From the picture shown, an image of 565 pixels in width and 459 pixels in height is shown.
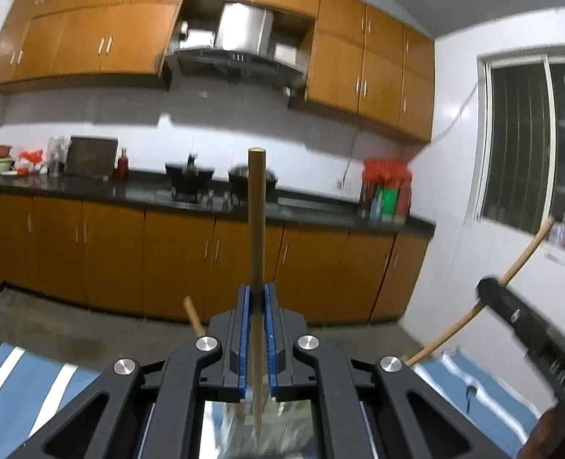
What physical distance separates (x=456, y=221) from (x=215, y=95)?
194.8 cm

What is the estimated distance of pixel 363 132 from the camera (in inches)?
82.11

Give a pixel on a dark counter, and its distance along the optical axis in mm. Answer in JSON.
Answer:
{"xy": [86, 190], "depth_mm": 1187}

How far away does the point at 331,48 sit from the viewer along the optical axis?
58.14 inches

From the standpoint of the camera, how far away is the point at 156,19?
1.12 m

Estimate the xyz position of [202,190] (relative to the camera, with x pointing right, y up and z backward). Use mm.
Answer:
(-489, 241, -1565)

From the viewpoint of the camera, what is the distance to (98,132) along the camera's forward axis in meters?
1.53

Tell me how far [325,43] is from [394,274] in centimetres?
168.9

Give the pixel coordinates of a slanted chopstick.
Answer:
[525, 255]

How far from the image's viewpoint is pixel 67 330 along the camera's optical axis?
1075mm

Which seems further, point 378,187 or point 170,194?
point 378,187

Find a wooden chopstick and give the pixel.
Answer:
[257,220]

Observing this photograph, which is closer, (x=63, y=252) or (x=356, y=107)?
(x=63, y=252)

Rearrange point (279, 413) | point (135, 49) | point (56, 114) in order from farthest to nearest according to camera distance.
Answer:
1. point (56, 114)
2. point (135, 49)
3. point (279, 413)

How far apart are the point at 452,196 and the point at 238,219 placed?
1.52 metres

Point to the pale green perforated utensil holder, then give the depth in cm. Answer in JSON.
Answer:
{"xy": [267, 436], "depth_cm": 27.0}

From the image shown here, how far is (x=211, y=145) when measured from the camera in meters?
1.80

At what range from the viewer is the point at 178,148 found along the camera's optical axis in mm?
1736

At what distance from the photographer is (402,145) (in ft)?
7.23

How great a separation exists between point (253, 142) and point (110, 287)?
139.7 cm

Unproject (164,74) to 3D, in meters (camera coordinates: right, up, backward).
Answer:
(-0.728, 0.989, -1.362)
